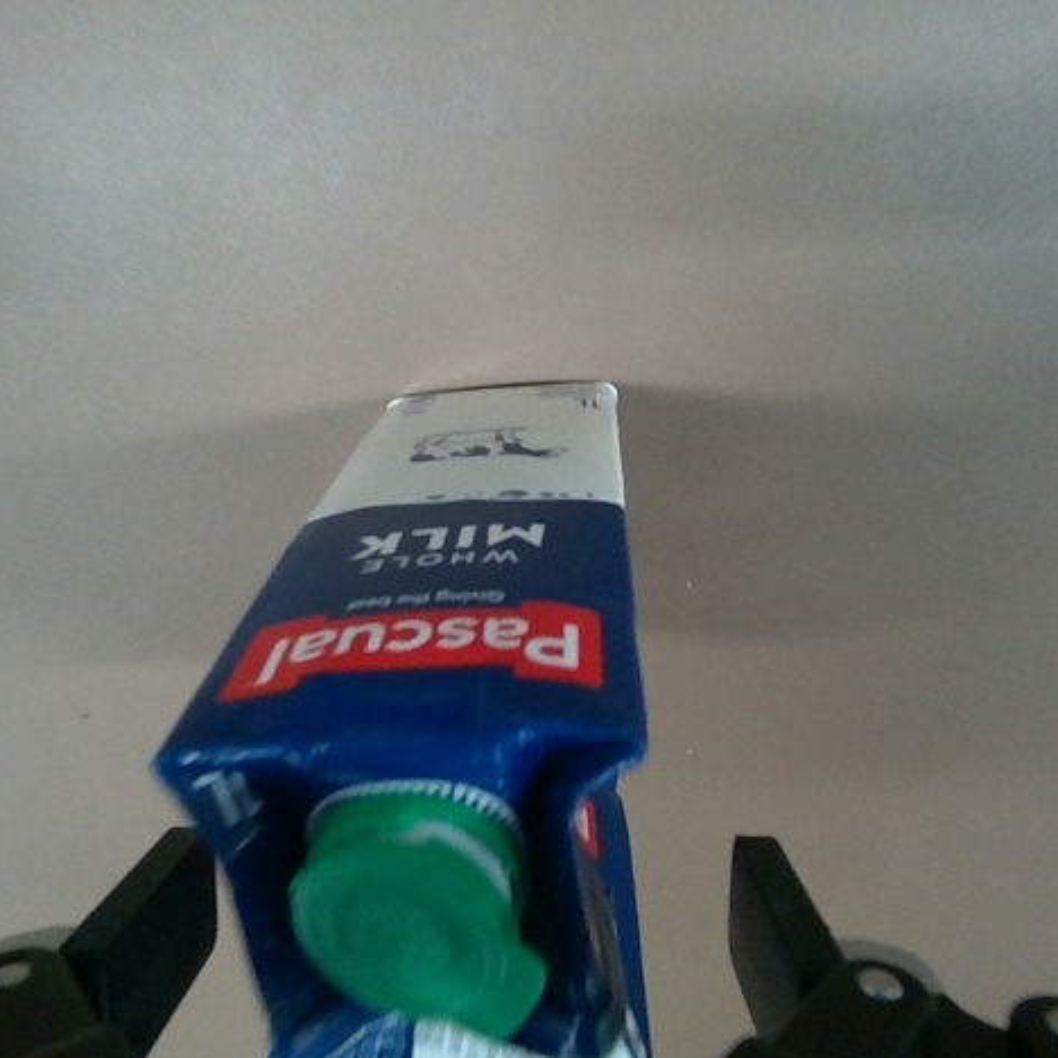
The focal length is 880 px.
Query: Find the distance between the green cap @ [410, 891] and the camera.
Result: 0.11 m
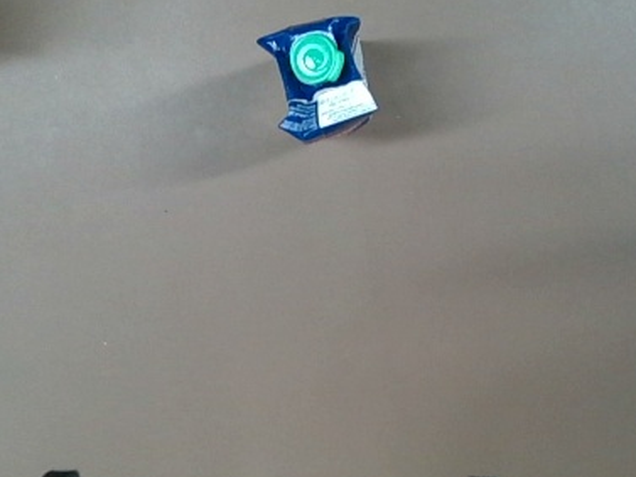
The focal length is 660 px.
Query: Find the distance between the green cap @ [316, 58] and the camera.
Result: 0.42 m
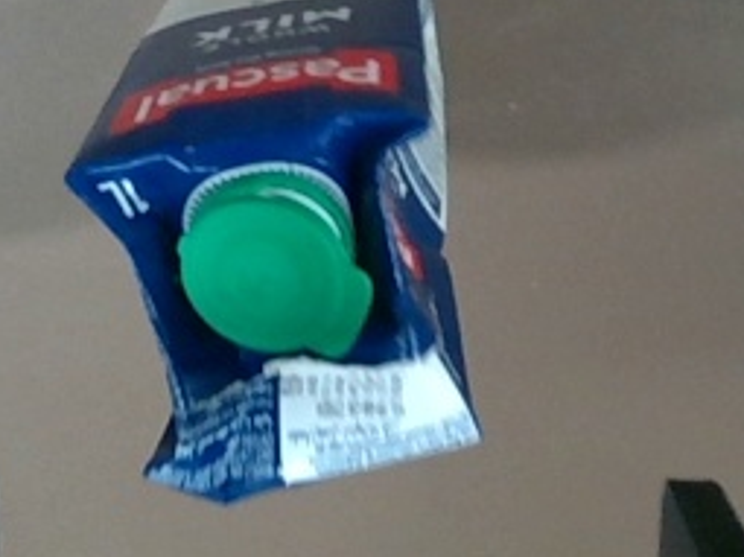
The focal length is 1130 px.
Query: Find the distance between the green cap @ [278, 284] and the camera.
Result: 0.20 m
